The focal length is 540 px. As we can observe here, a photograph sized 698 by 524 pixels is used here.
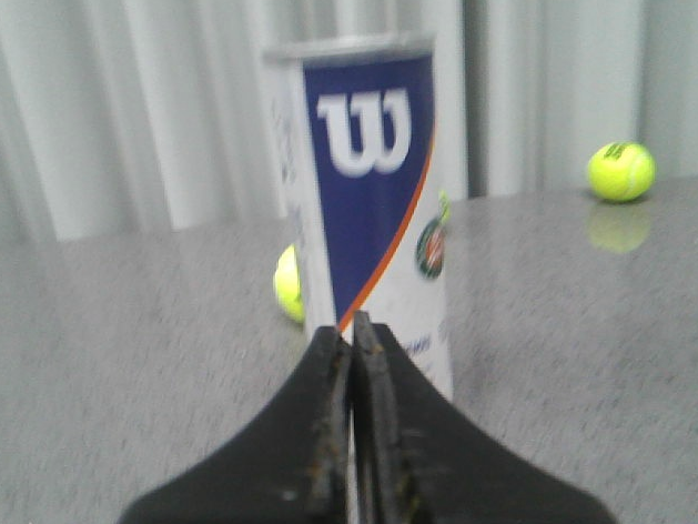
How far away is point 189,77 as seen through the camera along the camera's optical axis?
2.073 feet

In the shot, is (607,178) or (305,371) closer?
(305,371)

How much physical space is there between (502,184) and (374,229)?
0.51m

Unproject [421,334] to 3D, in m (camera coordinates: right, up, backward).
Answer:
(0.033, -0.034, -0.254)

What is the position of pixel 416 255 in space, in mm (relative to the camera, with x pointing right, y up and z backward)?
(30, 3, -238)

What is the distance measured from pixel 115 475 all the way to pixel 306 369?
0.25m

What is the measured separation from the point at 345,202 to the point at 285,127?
40 mm

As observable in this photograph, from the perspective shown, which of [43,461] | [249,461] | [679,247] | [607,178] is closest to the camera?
[249,461]

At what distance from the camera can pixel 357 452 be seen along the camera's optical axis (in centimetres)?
11.5

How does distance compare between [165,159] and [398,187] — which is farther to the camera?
[165,159]

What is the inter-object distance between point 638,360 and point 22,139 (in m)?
0.66

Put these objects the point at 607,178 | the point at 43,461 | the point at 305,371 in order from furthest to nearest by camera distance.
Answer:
the point at 607,178
the point at 43,461
the point at 305,371

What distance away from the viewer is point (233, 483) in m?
0.06

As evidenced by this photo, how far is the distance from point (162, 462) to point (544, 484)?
286 millimetres

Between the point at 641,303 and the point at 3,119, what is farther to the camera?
the point at 3,119

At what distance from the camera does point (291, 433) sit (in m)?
0.08

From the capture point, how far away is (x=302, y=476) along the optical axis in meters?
0.06

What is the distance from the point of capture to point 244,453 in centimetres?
7.0

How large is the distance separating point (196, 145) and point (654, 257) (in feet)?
1.67

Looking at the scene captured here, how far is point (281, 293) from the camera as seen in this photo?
41.0 cm

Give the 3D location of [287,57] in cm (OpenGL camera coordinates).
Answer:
(-2.4, 7.9, -20.7)

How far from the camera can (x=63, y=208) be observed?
664mm

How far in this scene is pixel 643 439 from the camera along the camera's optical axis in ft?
0.94
